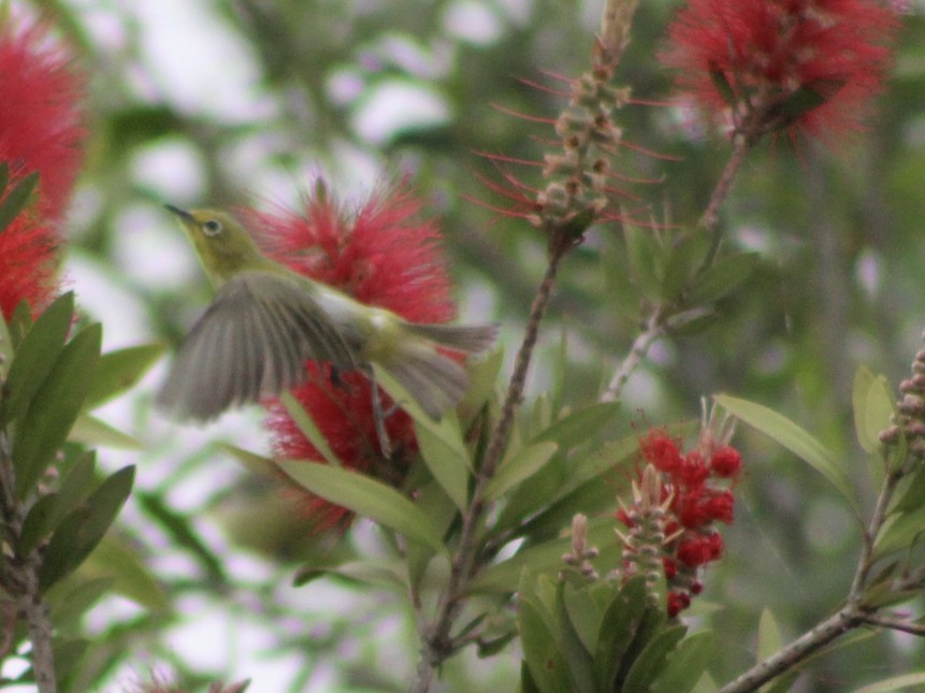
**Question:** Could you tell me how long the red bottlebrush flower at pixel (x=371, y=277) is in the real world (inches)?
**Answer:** 3.9 inches.

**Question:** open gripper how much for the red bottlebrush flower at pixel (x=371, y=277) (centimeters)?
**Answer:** 6.1 centimeters.

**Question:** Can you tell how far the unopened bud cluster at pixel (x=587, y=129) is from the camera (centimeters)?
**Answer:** 67.6 centimeters.

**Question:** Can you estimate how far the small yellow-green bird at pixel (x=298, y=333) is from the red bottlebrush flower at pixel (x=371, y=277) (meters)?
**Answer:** 0.061 meters.

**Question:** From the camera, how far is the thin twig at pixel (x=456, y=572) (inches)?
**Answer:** 28.0 inches.

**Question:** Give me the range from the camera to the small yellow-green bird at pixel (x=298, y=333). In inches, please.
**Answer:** 34.1 inches.

